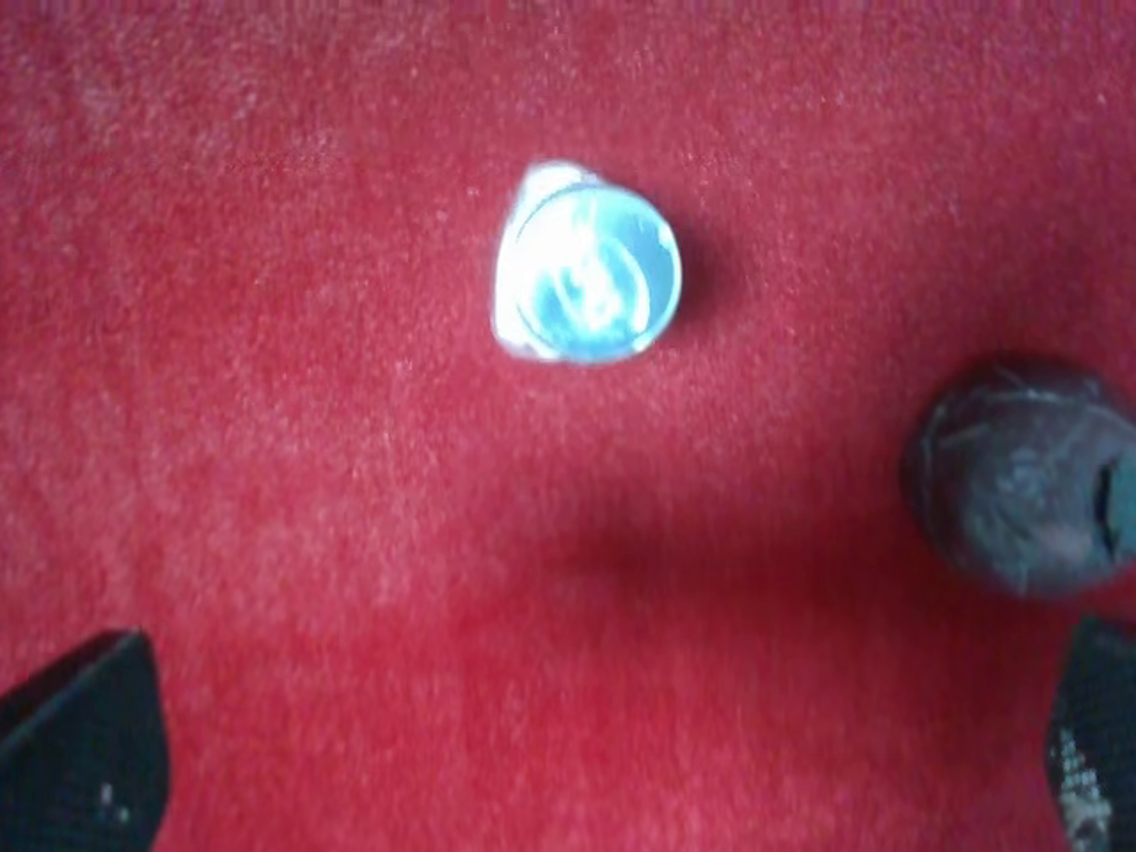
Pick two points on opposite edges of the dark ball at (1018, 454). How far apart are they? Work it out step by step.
True span ≈ 5.5 cm
Edge pixels: (1018, 361), (1018, 593)
Span in pixels = 593 − 361 = 232 px
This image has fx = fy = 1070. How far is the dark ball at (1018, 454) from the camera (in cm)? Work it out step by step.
Depth = focal length × true span ÷ span in pixels = 1070 × 5.5 ÷ 232 = 25.4 cm
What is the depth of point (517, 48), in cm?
26.4
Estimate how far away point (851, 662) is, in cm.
30.3
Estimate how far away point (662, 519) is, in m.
0.289
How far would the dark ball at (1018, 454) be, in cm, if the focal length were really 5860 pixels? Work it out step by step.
Depth = focal length × true span ÷ span in pixels = 5860 × 5.5 ÷ 232 = 138.9 cm
